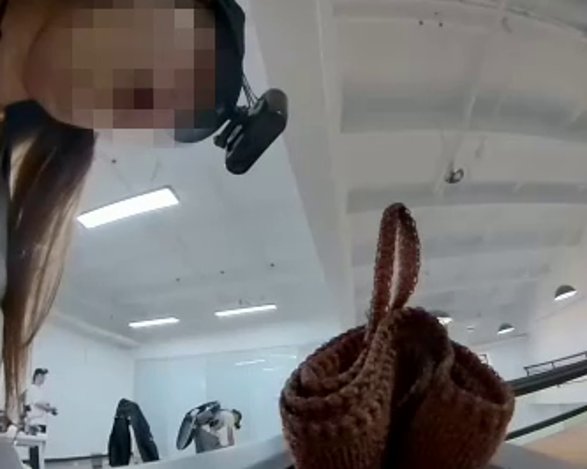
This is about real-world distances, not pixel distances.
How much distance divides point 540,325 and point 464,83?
8513 mm

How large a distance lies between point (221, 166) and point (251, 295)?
383.5cm

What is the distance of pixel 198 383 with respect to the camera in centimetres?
654.1

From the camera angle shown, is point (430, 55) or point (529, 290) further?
point (529, 290)

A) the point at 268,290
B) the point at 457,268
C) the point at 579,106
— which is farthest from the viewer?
the point at 268,290

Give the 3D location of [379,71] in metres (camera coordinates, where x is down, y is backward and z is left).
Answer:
(-1.598, -2.381, -0.726)

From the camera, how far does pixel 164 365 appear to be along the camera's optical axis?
6.963 m

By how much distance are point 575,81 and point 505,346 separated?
9137 mm

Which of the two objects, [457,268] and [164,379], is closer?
[457,268]

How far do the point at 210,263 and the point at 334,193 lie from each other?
14.336 ft

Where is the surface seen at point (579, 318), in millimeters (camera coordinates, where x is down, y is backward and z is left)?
(1911, -4321, -7618)

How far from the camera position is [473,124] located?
8.726ft

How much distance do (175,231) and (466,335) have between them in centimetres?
891.8

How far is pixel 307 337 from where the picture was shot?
274.30 inches

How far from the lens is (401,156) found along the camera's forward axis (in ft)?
10.719

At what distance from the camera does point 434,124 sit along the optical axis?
2790 mm

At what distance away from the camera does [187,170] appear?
3591 mm

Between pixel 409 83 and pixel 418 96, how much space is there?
0.186 metres

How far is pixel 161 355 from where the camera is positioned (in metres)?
7.229

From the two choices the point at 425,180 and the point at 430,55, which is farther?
the point at 425,180

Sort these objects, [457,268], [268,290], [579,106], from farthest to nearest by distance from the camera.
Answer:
[268,290] > [457,268] > [579,106]

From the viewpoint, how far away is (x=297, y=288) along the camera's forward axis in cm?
643.3

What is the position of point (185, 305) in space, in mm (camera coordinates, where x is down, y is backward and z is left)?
(1719, -6828, 2820)
